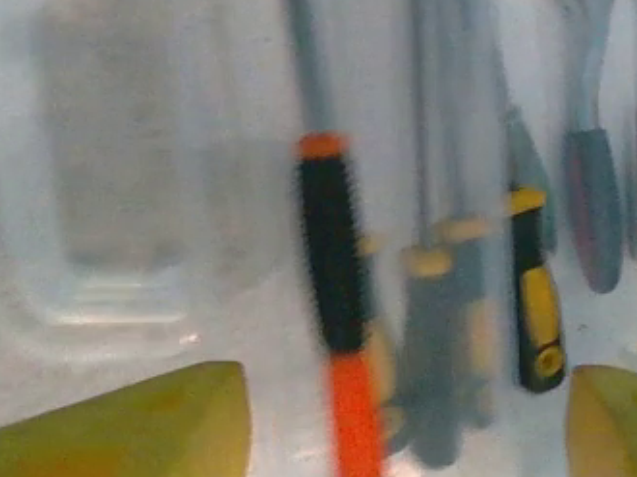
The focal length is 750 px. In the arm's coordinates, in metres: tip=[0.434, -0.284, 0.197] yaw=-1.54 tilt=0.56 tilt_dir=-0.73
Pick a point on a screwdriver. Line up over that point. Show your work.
Screwdriver: at (325, 186)
Where the gripper would land: (199, 190)
Offset right in the image ≈ 0.010 m
Offset up in the image ≈ 0.018 m
Image right, in the arm's axes = (cos(yaw), sin(yaw)) = (cos(-1.54), sin(-1.54)) = (0.031, -1.000)
Image up, in the arm's axes = (-sin(yaw), cos(yaw)) = (1.000, 0.031)
Move = offset right * image right + offset up * image up = 0.010 * (0.031, -1.000) + 0.018 * (1.000, 0.031) = (0.018, -0.009) m
Target = tip + move = (0.434, -0.284) + (0.018, -0.009) = (0.452, -0.293) m
Length of the move = sqrt(0.018^2 + (-0.009)^2) = 0.02012 m
Already lined up (within 0.02 m)? 0.02012 >= 0.02, so no
